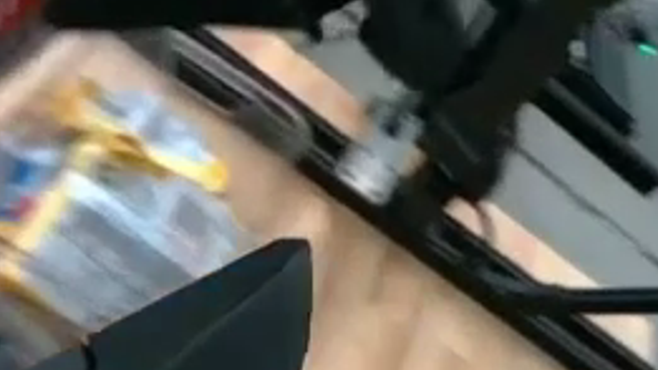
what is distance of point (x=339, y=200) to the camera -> 803 mm.
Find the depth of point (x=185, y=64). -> 798 mm.
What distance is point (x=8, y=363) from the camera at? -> 407 mm.
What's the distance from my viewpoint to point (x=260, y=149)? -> 787 mm.
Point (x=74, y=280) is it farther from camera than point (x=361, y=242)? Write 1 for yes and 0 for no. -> 0
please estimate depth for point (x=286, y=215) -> 748 mm.
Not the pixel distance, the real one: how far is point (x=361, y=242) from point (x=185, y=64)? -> 233 mm.
